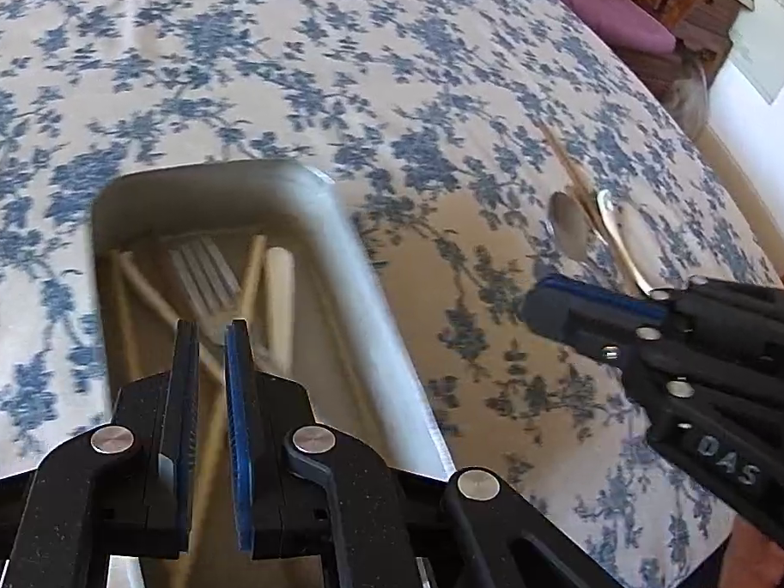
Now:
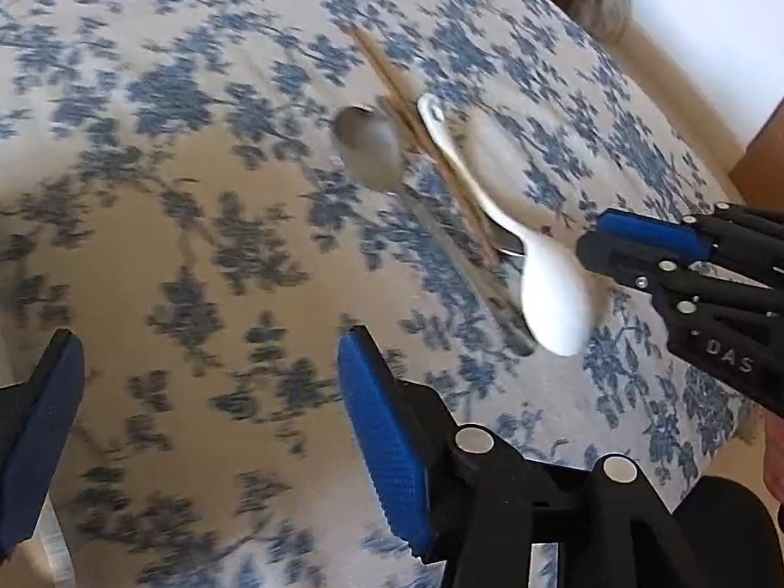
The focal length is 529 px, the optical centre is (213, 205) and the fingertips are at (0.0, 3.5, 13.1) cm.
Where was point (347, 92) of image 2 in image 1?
[545, 177]
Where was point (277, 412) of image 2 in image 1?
[524, 412]
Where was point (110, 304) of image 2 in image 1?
[413, 322]
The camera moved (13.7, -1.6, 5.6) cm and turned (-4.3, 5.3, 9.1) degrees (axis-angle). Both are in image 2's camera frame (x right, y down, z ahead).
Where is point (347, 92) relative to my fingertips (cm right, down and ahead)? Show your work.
Same point in image 1: (545, 177)
Lens distortion: too large to triangulate
Depth by eye: about 32.5 cm
Right of the camera: about 8.6 cm
Down from the camera: about -7.2 cm
Offset = (right, down, depth) - fingertips = (8.6, -7.2, 32.5) - (0.0, 3.5, 13.1) = (8.6, -10.7, 19.4) cm
Would closing now pinch that exact spot? no
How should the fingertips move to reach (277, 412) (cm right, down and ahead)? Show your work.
Same point in image 1: (524, 412)
Lens distortion: too large to triangulate
Depth by eye: about 20.4 cm
Right of the camera: about 2.6 cm
Down from the camera: about 8.5 cm
Offset = (right, down, depth) - fingertips = (2.6, 8.5, 20.4) - (0.0, 3.5, 13.1) = (2.6, 5.0, 7.3) cm
Would closing now pinch that exact spot? no
